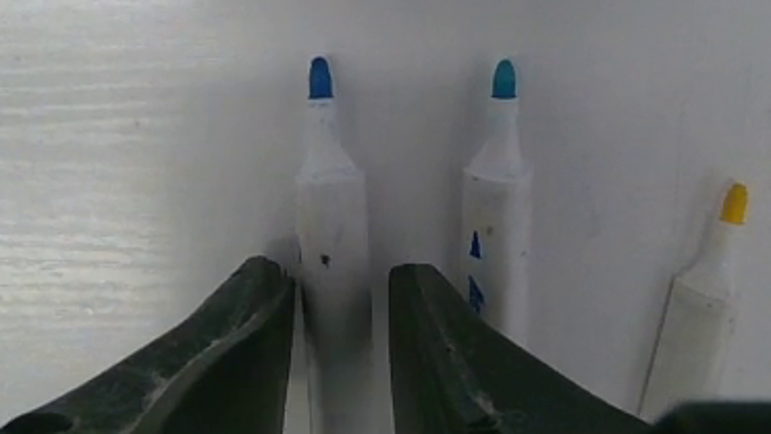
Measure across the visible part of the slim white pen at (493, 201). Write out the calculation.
Real span ≈ 1.2 cm
Opposite edges: (463, 201), (531, 202)
Apparent span = sqrt((531 - 463)^2 + (202 - 201)^2) = 68 px
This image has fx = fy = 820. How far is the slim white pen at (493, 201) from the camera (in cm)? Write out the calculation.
Depth = focal length * real span / apparent span = 820 * 1.2 / 68 = 14.5 cm
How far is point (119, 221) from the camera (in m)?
0.148
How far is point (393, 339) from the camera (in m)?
0.137
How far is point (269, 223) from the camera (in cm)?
15.0
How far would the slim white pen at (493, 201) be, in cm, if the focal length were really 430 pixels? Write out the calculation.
Depth = focal length * real span / apparent span = 430 * 1.2 / 68 = 7.6 cm
